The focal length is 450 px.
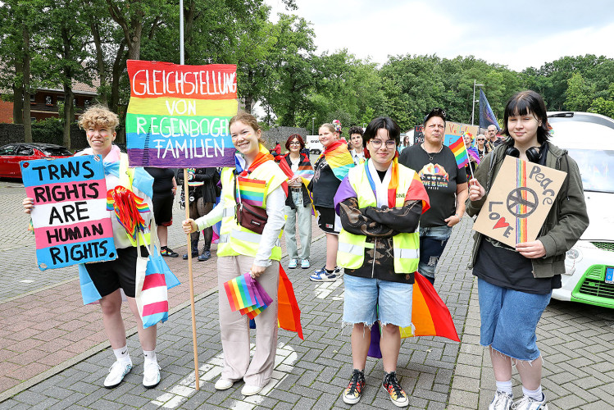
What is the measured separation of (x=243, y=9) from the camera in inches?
1045

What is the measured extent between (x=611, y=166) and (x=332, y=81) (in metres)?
40.2

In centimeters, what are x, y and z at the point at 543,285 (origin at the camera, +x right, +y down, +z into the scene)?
(146, 50, 279)

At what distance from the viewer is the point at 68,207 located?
3.44 metres

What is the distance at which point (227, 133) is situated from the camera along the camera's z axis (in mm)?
3551

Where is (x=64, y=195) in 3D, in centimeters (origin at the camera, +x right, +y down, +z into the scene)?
(-184, -7, 343)

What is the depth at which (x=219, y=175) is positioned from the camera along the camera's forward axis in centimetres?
783

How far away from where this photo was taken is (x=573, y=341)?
4.38 meters

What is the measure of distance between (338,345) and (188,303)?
2.10m

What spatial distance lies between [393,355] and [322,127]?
3775mm

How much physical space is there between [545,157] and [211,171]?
565 cm

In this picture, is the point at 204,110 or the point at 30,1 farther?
the point at 30,1

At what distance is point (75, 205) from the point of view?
344 centimetres

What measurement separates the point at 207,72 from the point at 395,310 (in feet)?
7.38

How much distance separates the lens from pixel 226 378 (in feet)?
11.7

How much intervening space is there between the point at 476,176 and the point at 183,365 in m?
2.87

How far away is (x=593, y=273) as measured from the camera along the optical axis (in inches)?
187

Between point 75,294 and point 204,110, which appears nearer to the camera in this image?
point 204,110

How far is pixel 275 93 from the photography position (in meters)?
42.3

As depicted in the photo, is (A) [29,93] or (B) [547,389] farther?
(A) [29,93]

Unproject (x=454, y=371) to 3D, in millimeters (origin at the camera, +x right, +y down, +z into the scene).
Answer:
(1225, 1385, 3766)

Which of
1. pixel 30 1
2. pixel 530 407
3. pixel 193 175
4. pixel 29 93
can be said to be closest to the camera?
pixel 530 407

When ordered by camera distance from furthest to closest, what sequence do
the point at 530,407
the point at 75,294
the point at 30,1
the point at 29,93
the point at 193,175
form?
the point at 29,93 > the point at 30,1 > the point at 193,175 > the point at 75,294 > the point at 530,407
